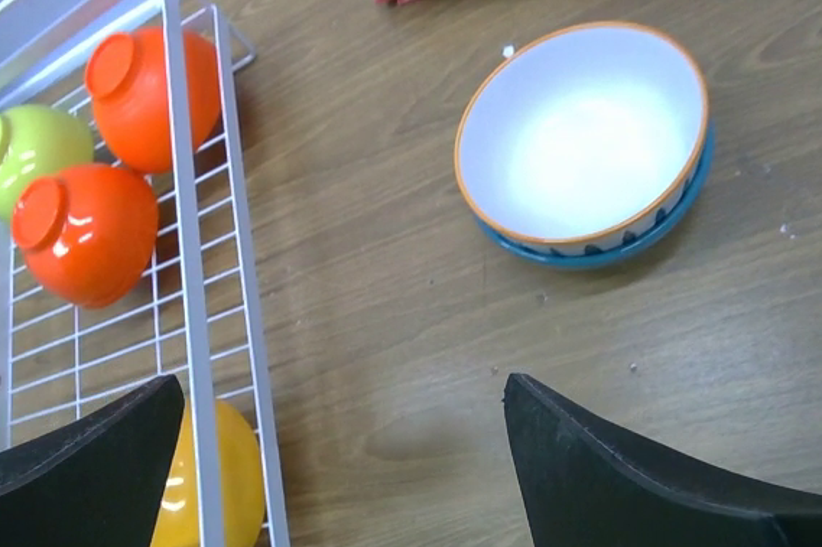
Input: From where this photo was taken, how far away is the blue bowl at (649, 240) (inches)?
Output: The camera is 10.0 inches from the blue bowl at (649, 240).
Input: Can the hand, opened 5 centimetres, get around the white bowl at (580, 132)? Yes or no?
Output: no
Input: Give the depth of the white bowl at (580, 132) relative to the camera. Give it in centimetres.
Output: About 26.8 centimetres.
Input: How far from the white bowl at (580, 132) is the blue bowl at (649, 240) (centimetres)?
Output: About 6.1 centimetres.
